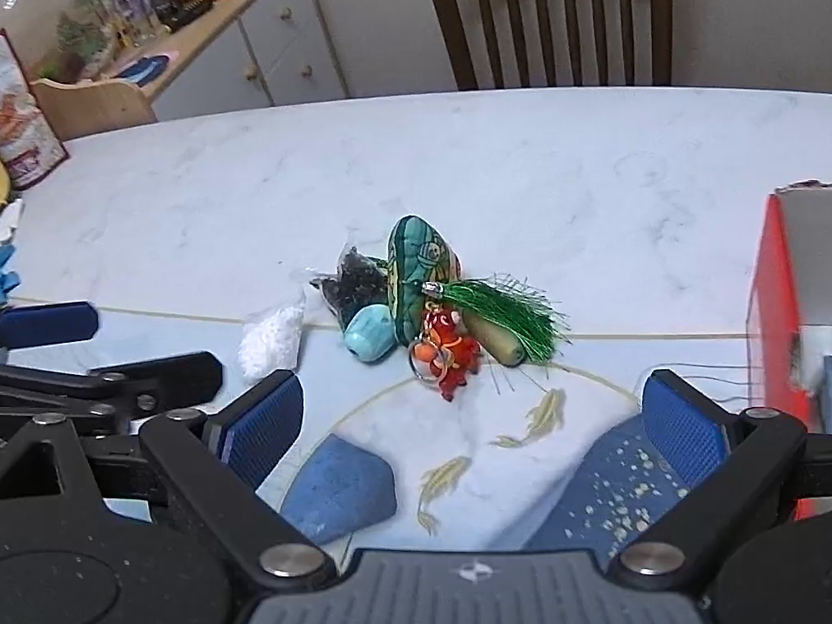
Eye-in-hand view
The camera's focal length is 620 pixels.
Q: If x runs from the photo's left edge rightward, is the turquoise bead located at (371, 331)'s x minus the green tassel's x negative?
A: Yes
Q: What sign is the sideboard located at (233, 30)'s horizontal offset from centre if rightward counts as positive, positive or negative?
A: Negative
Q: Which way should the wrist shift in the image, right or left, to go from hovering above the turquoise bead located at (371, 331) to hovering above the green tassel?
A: Right
